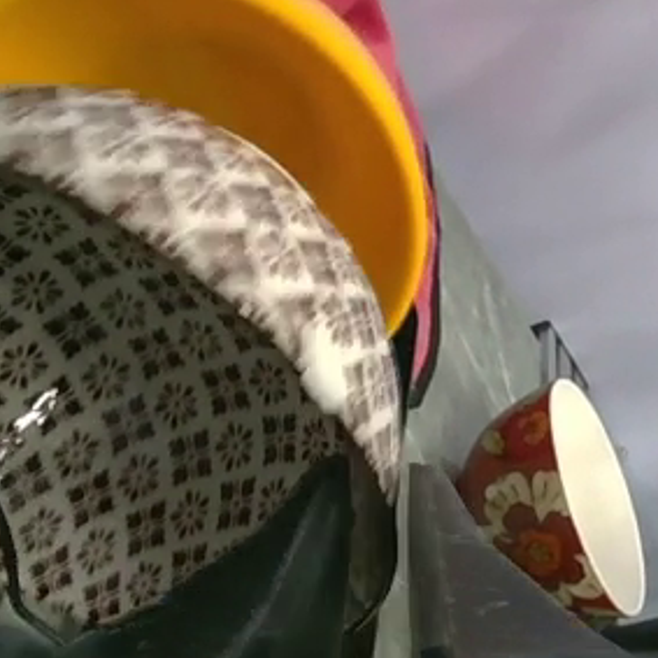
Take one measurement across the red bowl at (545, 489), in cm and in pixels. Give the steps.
Actual span ≈ 10.3 cm
Edges: (506, 413), (618, 617)
Span in the image = √((618 − 506)² + (617 − 413)²) = 233 px
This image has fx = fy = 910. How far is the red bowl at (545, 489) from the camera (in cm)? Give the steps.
Depth = focal length × actual span ÷ span in the image = 910 × 10.3 ÷ 233 = 40.2 cm
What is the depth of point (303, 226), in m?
0.121
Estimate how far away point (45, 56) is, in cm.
18.2
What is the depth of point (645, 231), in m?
0.652
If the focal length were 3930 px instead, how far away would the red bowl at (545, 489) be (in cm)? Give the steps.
Depth = focal length × actual span ÷ span in the image = 3930 × 10.3 ÷ 233 = 173.7 cm
